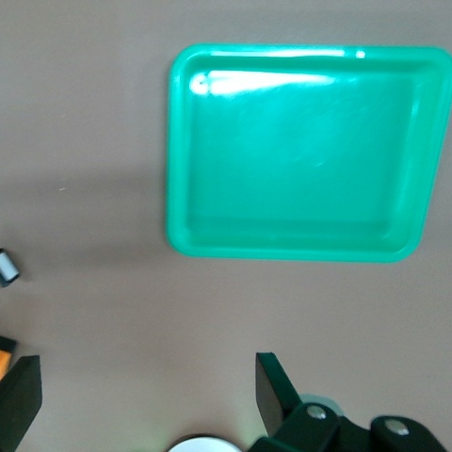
- For the TCP to reach the green tray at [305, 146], what translation is needed in the TCP frame?
A) right: 18.6cm, up: 12.8cm, forward: 32.1cm B) left: 18.6cm, up: 12.8cm, forward: 32.1cm C) right: 18.6cm, down: 12.8cm, forward: 32.1cm D) left: 18.6cm, down: 12.8cm, forward: 32.1cm
- A)
